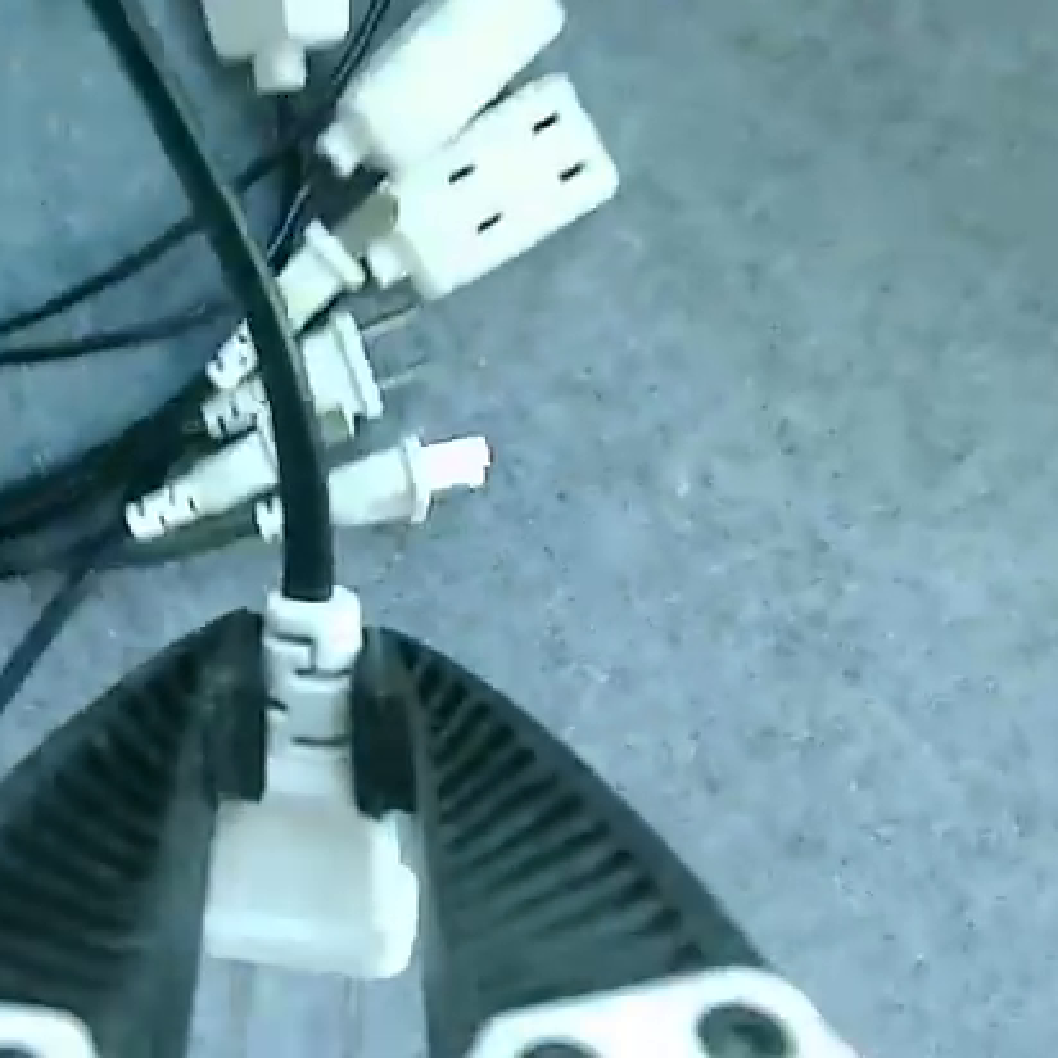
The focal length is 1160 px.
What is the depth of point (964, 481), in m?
0.29
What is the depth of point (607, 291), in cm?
27.4
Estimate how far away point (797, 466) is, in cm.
28.3
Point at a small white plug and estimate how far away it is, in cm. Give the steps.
Location: (476, 37)
Endpoints: (401, 30), (479, 108)
Size in pixels = sqrt((479 - 401)^2 + (108 - 30)^2) = 110 px
Physical size: about 2.3 cm
Distance = focal length * physical size / size in pixels = 1160 * 2.3 / 110 = 24.3 cm
